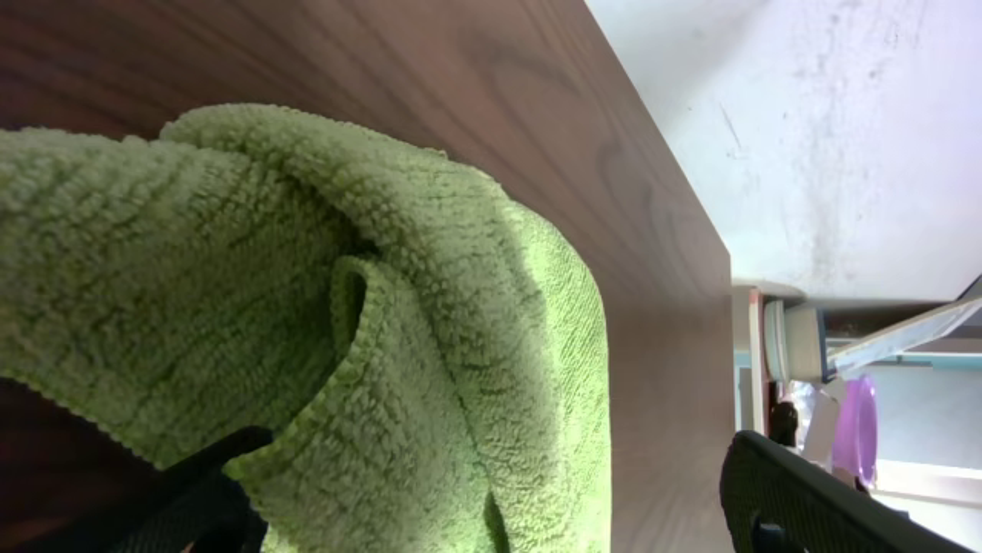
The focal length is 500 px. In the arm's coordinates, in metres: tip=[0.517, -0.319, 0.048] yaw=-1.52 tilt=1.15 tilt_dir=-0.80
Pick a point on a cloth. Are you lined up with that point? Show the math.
Cloth: at (273, 274)
Spot straight below the gripper: (419, 446)
Gap right in the image ≈ -0.027 m
Gap up in the image ≈ 0.033 m
Image right, in the arm's axes = (cos(yaw), sin(yaw)) = (cos(-1.52), sin(-1.52)) = (0.051, -0.999)
Image up, in the arm's axes = (-sin(yaw), cos(yaw)) = (0.999, 0.051)
Move = gap right * image right + gap up * image up = -0.027 * (0.051, -0.999) + 0.033 * (0.999, 0.051) = (0.032, 0.029) m
New position = tip + move = (0.517, -0.319) + (0.032, 0.029) = (0.549, -0.290) m
Distance to move = sqrt(0.032^2 + 0.029^2) = 0.043 m
Lined up (within 0.02 m)? 0.043 >= 0.02, so no
